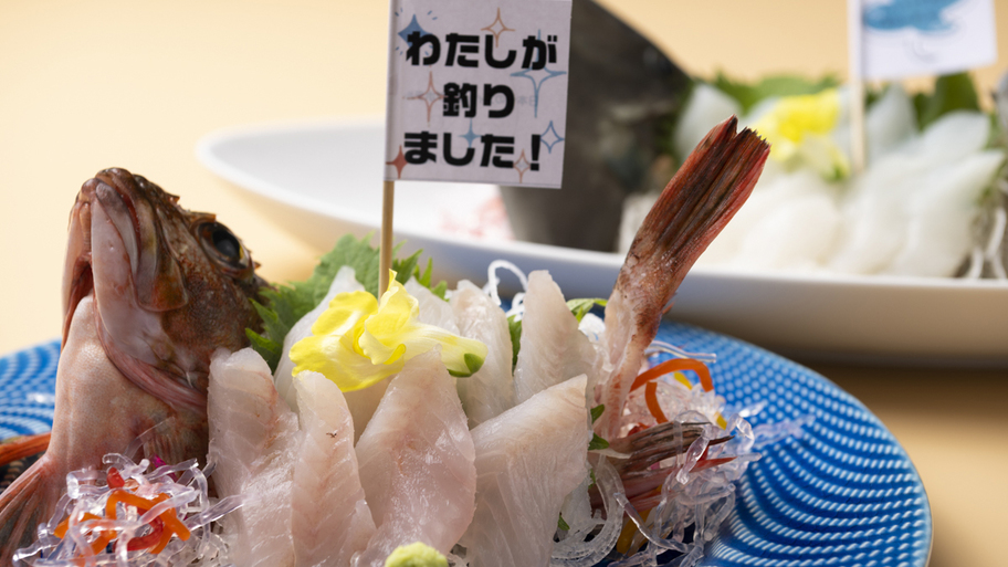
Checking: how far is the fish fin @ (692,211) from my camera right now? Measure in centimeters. 23.3 cm.
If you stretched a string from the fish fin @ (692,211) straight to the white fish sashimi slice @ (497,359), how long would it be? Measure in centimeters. 5.1 cm.
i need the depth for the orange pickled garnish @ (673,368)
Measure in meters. 0.263 m.
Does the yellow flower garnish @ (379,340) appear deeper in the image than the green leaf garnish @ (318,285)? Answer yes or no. No.
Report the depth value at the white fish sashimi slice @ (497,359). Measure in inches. 9.4 in.
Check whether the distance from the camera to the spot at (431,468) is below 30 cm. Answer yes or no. Yes.
